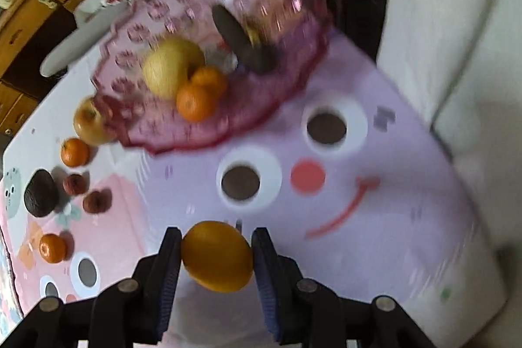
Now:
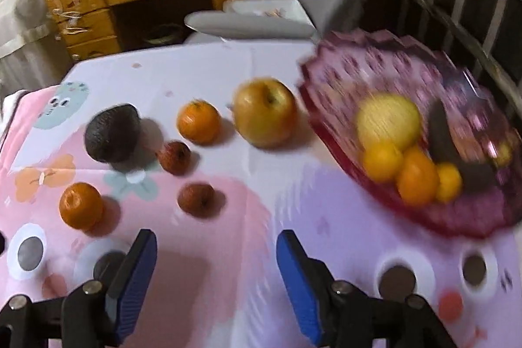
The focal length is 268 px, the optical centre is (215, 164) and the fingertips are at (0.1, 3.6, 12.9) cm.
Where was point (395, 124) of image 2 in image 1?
[160, 74]
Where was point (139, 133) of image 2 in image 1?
[54, 182]
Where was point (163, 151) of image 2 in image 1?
[65, 187]
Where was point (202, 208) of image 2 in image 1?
[99, 206]
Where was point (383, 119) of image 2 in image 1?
[154, 76]
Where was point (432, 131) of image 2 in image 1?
[223, 35]
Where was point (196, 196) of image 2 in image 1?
[92, 203]
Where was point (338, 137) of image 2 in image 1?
[144, 108]
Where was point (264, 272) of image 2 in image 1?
[149, 223]
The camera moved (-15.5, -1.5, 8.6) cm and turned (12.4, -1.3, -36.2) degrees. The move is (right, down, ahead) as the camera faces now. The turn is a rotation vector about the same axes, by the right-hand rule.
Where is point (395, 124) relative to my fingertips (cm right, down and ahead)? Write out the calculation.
In image 1: (160, 74)
Lens distortion: too large to triangulate
Depth ≈ 18.9 cm
Right of the camera ≈ 15.3 cm
Down from the camera ≈ -3.4 cm
Offset = (right, down, depth) − fingertips = (15.3, -3.4, 18.9) − (0.1, 3.6, 12.9) = (15.2, -7.0, 6.0) cm
Between the fingers? no
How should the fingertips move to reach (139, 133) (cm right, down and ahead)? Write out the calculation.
In image 1: (54, 182)
Lens distortion: too large to triangulate
Depth ≈ 28.3 cm
Right of the camera ≈ -8.4 cm
Down from the camera ≈ -3.3 cm
Offset = (right, down, depth) − fingertips = (-8.4, -3.3, 28.3) − (0.1, 3.6, 12.9) = (-8.5, -6.9, 15.4) cm
Between the fingers? no
